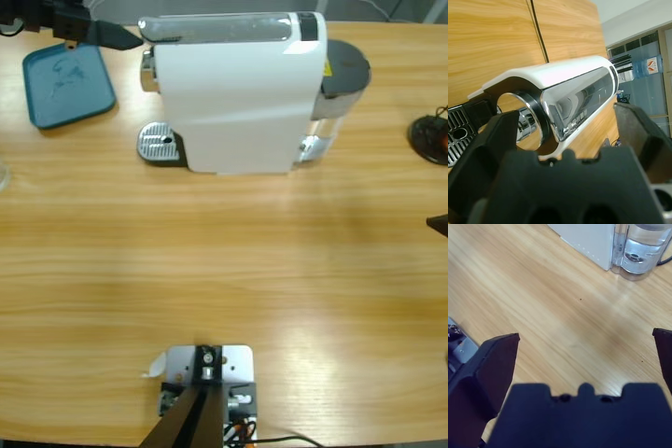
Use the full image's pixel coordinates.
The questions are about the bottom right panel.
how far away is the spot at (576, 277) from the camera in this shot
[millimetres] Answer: 342 millimetres.
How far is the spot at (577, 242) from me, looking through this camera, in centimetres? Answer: 32.6 centimetres.
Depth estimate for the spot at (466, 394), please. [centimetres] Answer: 7.7 centimetres.
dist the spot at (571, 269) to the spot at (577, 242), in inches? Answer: 1.9 inches.
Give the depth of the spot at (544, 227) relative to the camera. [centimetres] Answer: 38.2 centimetres.
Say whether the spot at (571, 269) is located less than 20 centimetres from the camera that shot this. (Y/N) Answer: N.
